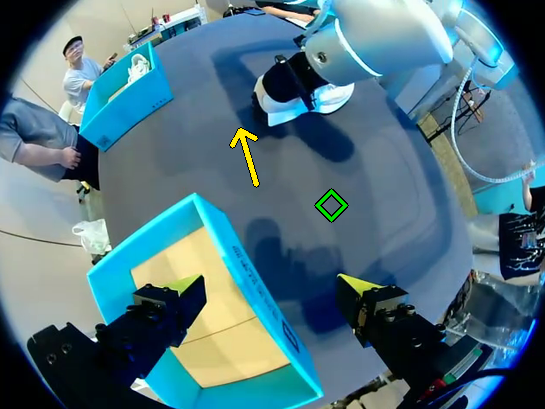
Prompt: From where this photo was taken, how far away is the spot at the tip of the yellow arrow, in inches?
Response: 16.0

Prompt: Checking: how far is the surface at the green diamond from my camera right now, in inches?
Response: 14.5

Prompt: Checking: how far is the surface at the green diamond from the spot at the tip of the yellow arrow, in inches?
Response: 10.6

